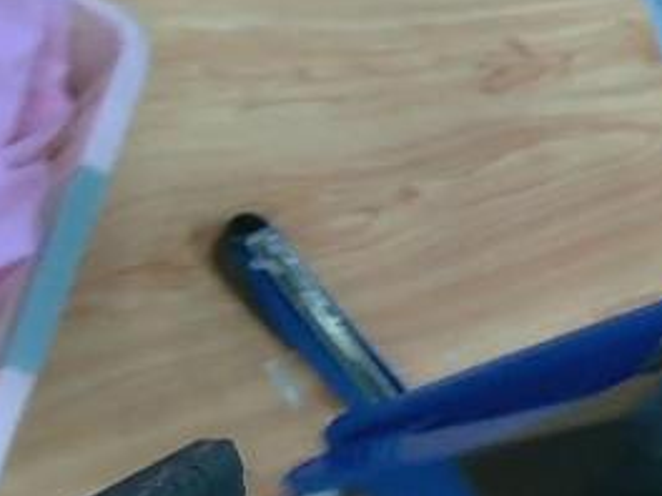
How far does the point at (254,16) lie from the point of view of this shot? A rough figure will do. 0.53 meters
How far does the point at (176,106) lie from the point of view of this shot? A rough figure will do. 0.50 meters
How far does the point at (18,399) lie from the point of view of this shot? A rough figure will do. 0.34 meters
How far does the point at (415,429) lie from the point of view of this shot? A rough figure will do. 0.27 meters
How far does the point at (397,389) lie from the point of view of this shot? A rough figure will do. 0.48 meters
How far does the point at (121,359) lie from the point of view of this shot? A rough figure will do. 0.45 meters
